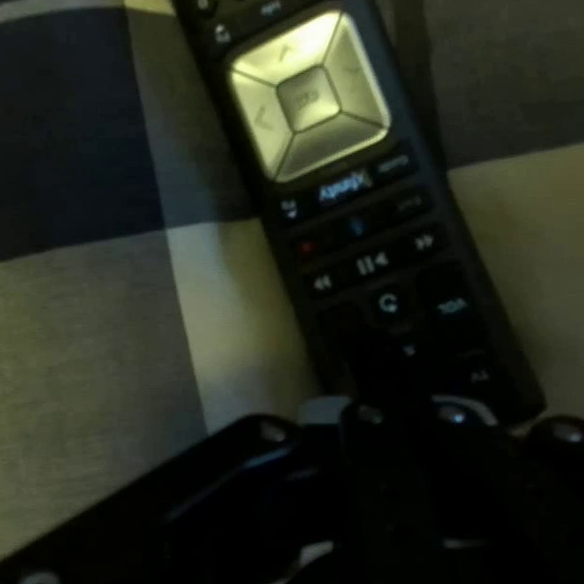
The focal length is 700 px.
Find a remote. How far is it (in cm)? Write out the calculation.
Position in the image: (392, 295)
Opposite edges: (265, 229), (436, 156)
Span in pixels = √((436 - 265)² + (229 - 156)²) = 186 px
True span ≈ 4.5 cm
Distance from the camera = focal length · true span / span in pixels = 700 · 4.5 / 186 = 16.9 cm
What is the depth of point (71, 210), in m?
0.183
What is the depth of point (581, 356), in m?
0.180
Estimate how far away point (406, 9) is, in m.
0.184
